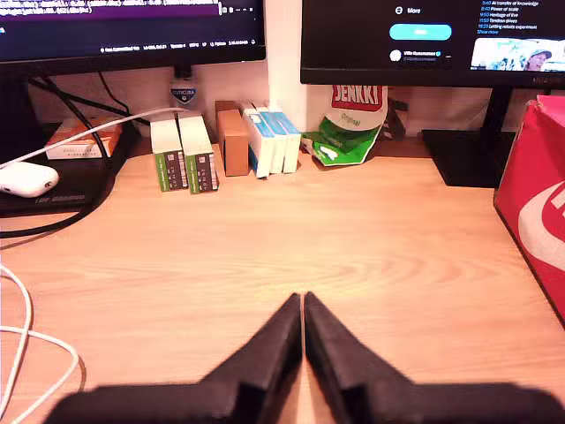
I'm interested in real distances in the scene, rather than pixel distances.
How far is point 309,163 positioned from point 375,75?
0.458 ft

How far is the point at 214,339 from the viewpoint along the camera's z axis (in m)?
0.285

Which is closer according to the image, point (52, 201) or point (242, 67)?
point (52, 201)

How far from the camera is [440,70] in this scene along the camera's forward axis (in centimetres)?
46.4

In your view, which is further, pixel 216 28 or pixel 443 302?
pixel 216 28

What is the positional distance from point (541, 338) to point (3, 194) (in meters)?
0.526

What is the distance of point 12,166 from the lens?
1.451 feet

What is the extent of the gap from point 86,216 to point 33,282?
10.5 centimetres

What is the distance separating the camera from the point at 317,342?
9.8 cm

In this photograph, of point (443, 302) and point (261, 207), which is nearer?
point (443, 302)

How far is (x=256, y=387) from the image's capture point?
70mm

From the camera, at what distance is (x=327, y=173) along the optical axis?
0.521 meters

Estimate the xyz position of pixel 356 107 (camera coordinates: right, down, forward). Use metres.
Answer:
(0.092, -0.164, 0.580)

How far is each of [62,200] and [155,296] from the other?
192 mm

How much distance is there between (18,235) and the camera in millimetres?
382

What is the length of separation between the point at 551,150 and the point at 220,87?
0.456 meters

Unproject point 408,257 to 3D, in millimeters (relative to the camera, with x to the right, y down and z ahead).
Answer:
(106, 34, 367)

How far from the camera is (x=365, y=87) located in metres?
0.564

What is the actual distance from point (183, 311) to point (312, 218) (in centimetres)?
17.3

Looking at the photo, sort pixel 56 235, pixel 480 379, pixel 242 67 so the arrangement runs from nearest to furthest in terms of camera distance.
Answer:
pixel 480 379, pixel 56 235, pixel 242 67

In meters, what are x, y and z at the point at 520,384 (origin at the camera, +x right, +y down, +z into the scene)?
(0.145, 0.105, 0.256)

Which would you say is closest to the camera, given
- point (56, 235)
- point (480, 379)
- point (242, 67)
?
point (480, 379)

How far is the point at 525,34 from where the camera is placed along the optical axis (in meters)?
0.432
